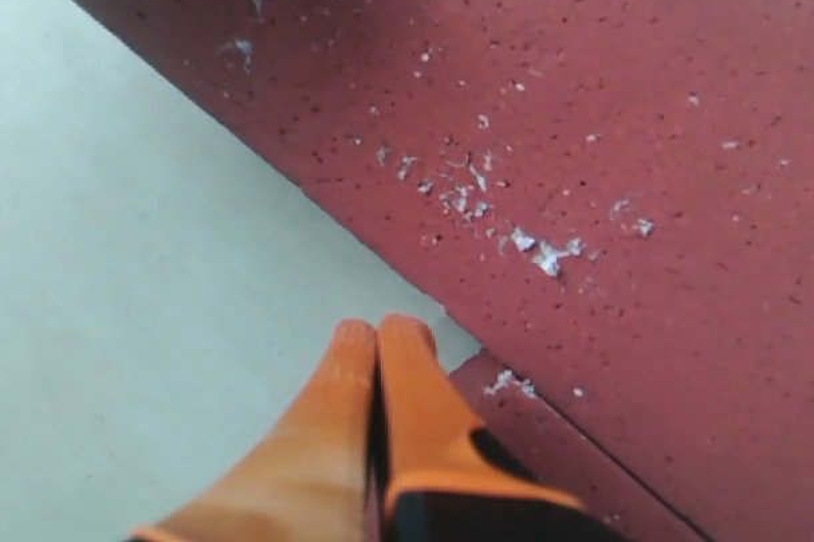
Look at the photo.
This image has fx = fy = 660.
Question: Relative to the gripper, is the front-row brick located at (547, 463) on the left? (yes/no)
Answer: no

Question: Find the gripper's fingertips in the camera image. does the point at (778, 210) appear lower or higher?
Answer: higher

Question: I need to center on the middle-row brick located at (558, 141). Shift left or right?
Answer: right

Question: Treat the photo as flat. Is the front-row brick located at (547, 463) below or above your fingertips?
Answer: below

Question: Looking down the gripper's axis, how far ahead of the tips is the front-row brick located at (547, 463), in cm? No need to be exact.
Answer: 3 cm

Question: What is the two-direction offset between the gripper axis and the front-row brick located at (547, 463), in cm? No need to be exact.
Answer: 4 cm right / 5 cm down

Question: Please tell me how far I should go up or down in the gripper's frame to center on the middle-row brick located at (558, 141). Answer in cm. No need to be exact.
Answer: 3 cm up

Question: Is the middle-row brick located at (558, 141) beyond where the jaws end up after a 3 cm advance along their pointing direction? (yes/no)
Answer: yes

